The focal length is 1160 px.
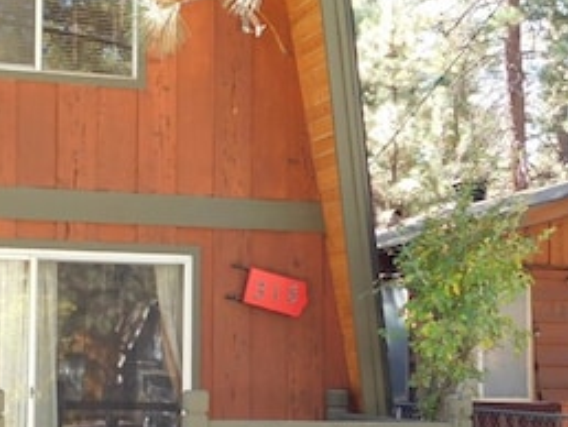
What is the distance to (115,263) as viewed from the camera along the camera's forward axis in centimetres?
716

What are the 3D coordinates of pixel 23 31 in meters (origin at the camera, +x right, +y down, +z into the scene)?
(-1.62, -1.13, 7.11)

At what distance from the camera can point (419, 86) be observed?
1781cm

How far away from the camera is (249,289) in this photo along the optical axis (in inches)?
292

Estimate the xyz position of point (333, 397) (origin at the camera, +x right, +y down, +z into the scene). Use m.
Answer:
(0.32, 1.19, 7.55)

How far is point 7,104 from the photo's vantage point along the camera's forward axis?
6.99 m

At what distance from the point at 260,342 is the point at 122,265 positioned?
41.6 inches

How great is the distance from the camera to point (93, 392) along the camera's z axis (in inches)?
273

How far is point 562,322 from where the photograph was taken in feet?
32.6

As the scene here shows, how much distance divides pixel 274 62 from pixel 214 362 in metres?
2.02

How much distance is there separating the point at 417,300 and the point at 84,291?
213 cm

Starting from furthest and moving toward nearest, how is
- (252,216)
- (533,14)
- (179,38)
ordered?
(533,14) > (252,216) > (179,38)

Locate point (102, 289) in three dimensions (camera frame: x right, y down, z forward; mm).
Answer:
(-1124, 470, 7085)

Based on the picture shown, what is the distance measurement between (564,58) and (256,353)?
1008 centimetres

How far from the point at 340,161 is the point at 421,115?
11.0 meters

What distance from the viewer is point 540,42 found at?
58.5ft

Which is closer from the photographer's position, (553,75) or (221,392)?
(221,392)

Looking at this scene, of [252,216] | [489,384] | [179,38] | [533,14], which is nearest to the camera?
[179,38]

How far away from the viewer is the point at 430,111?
712 inches

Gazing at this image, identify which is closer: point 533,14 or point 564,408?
point 564,408

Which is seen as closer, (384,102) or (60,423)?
(60,423)

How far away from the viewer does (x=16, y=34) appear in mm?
7093

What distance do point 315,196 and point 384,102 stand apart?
35.3 ft
